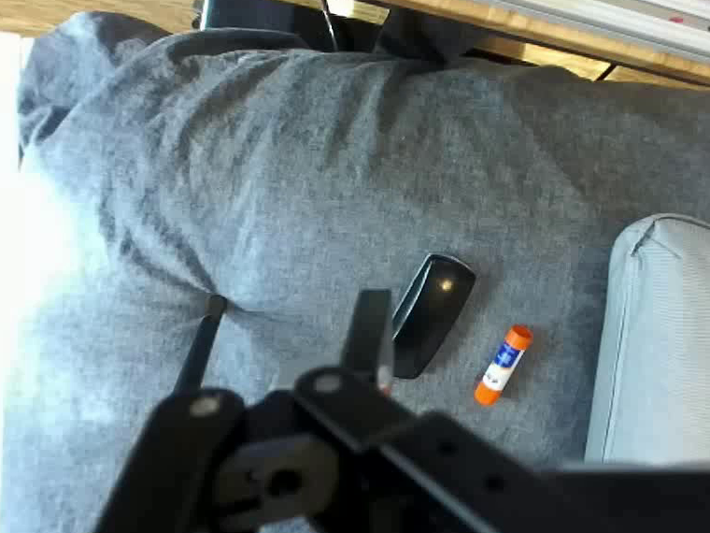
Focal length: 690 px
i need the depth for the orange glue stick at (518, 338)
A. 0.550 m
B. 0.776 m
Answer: B
